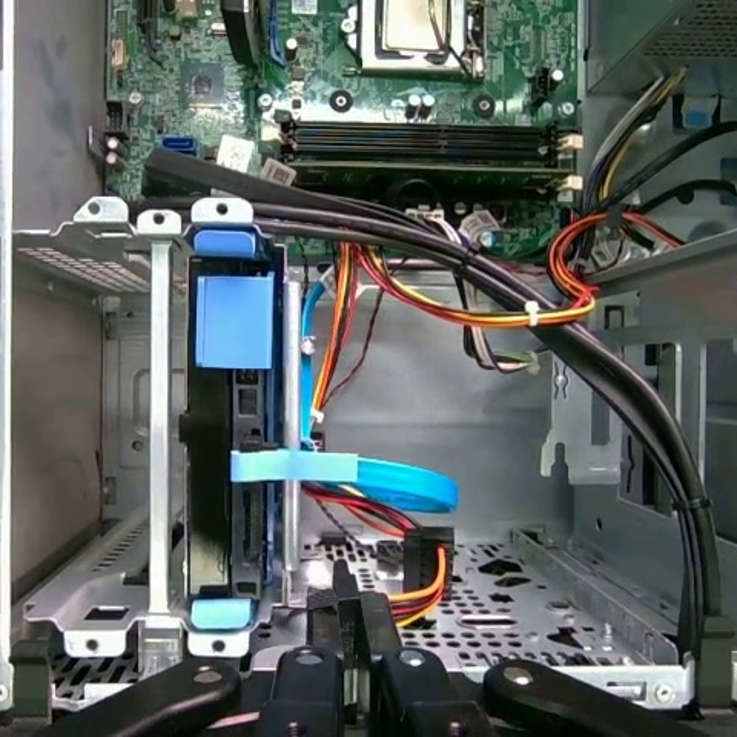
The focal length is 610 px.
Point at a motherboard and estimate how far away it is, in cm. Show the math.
Position in the image: (396, 103)
Edge pixels: (106, 129), (576, 129)
Size in pixels = 576 − 106 = 470 px
Real size ≈ 23.7 cm
Depth = focal length × real size ÷ size in pixels = 610 × 23.7 ÷ 470 = 30.8 cm
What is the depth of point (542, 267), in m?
0.322
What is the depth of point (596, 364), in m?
0.228
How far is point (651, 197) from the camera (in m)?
0.327
